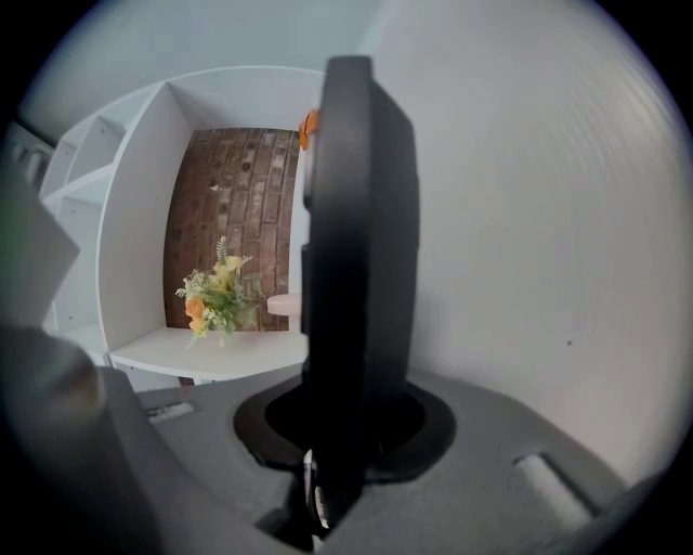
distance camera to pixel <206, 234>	0.456 m
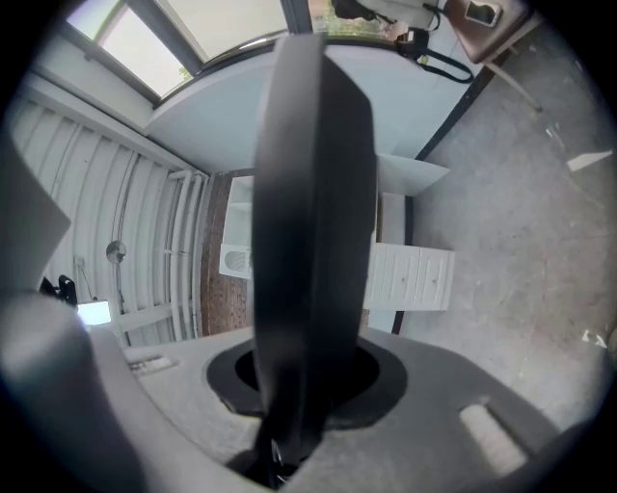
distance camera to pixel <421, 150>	0.973 m
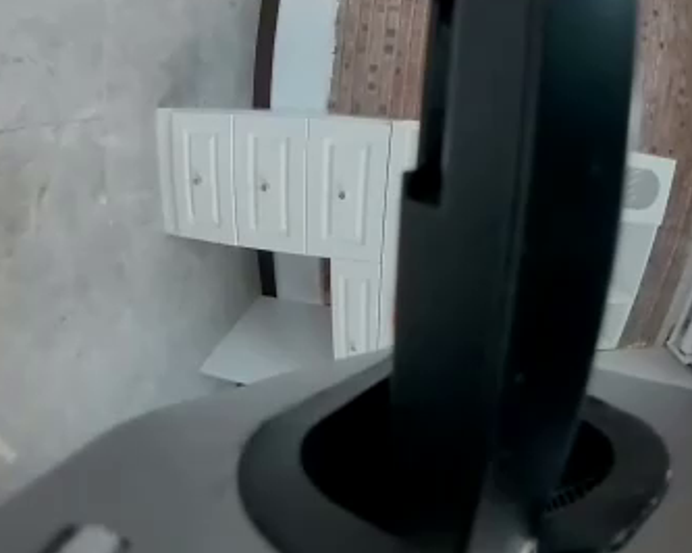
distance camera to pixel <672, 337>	1.338 m
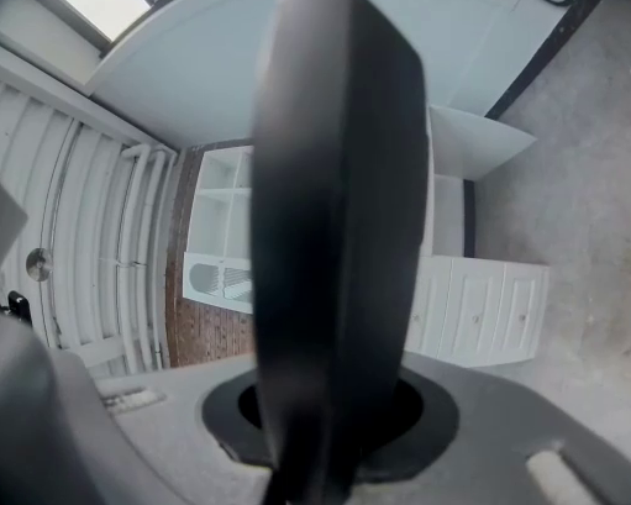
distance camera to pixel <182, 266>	1.527 m
